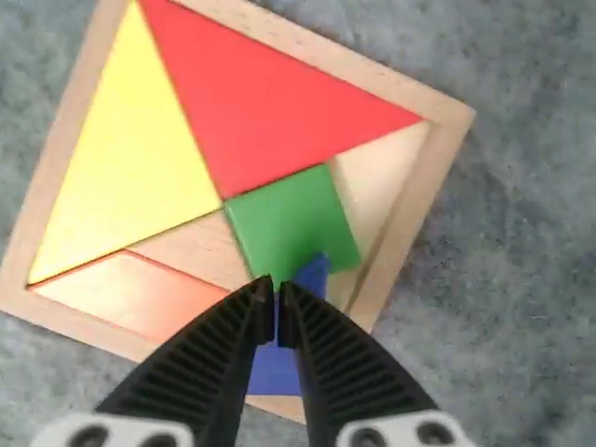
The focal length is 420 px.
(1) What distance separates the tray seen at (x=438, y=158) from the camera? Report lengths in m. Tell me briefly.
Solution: The tray seen at (x=438, y=158) has a depth from the camera of 0.140 m.
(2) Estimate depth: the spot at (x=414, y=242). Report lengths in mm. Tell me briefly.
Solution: The spot at (x=414, y=242) sits 152 mm from the camera.
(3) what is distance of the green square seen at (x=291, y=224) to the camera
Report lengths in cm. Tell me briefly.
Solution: The green square seen at (x=291, y=224) appears at a camera distance of 14.0 cm.
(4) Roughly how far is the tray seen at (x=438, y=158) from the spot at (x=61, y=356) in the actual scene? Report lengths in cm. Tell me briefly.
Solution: The estimated distance from the spot at (x=61, y=356) to the tray seen at (x=438, y=158) is 15.0 cm.
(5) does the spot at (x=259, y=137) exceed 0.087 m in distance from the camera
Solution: yes
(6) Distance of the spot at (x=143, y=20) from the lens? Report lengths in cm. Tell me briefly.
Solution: From the viewpoint of this photo, the spot at (x=143, y=20) is 13.3 cm away.
